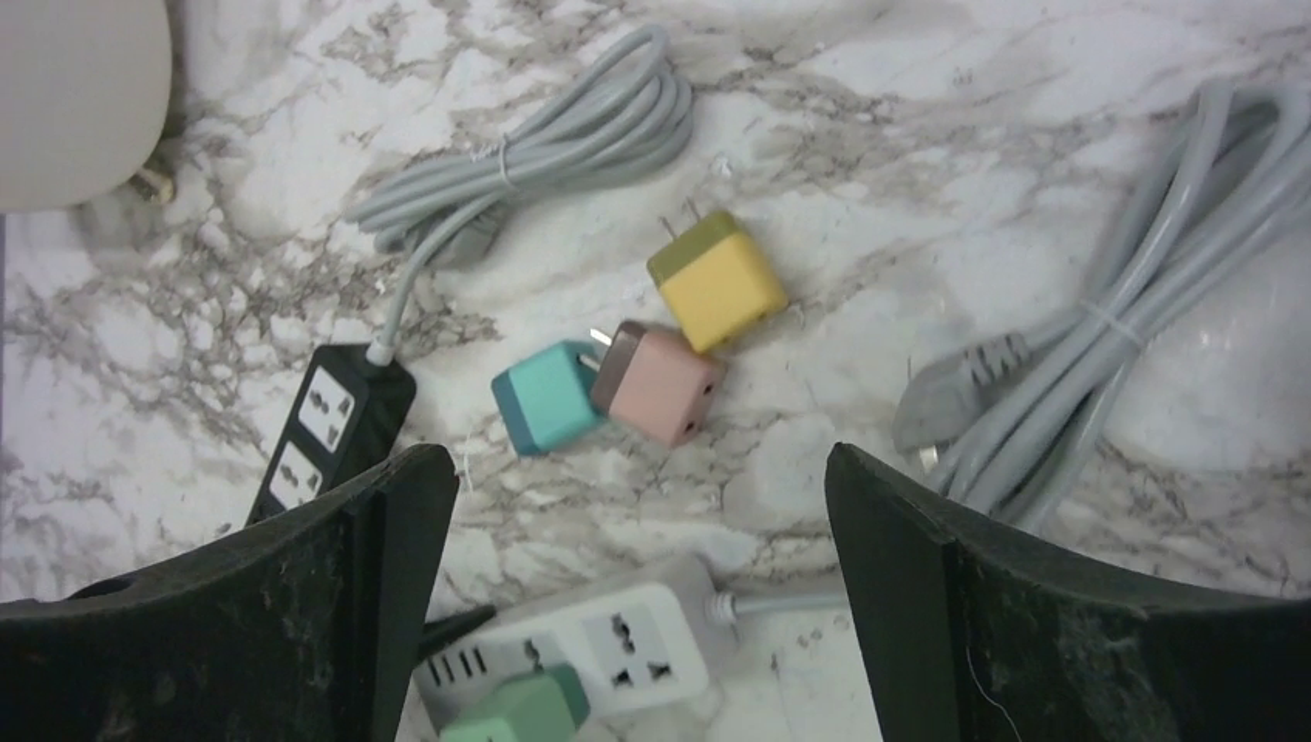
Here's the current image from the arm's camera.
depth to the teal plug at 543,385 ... 299mm
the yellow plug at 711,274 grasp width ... 42mm
